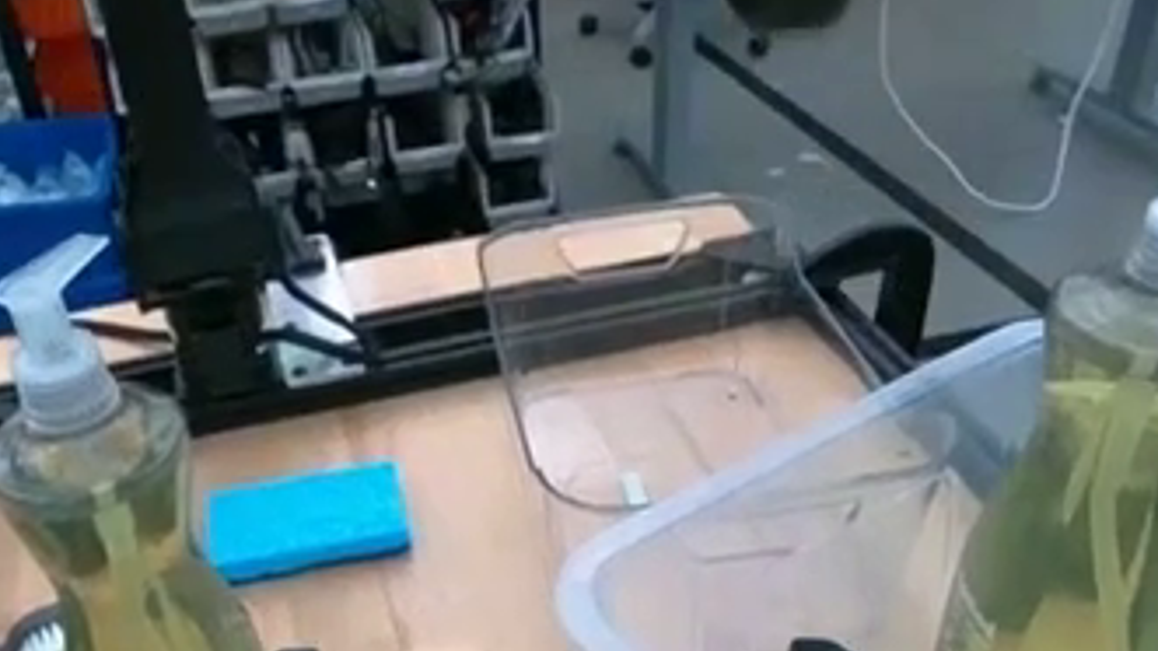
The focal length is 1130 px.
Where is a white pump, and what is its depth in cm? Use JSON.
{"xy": [64, 383], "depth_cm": 32.5}
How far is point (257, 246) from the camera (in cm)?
61.3
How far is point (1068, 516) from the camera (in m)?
0.36
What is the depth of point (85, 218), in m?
2.15
